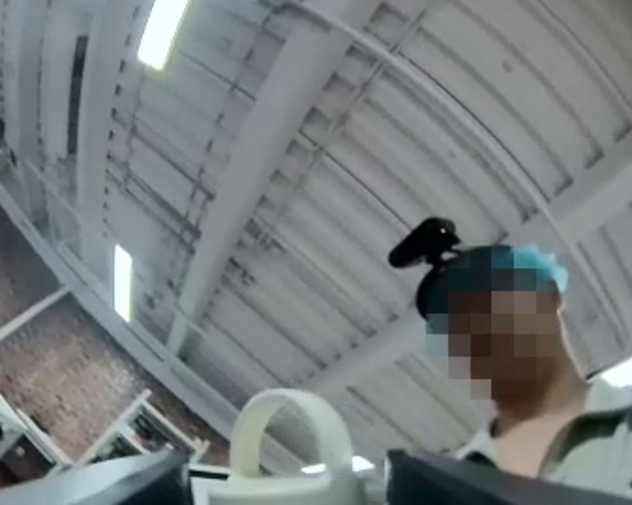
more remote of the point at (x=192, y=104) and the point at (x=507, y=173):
The point at (x=192, y=104)
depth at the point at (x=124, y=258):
7.2 feet
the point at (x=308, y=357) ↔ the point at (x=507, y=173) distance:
7.1 feet
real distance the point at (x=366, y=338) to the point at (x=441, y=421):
3.8 feet
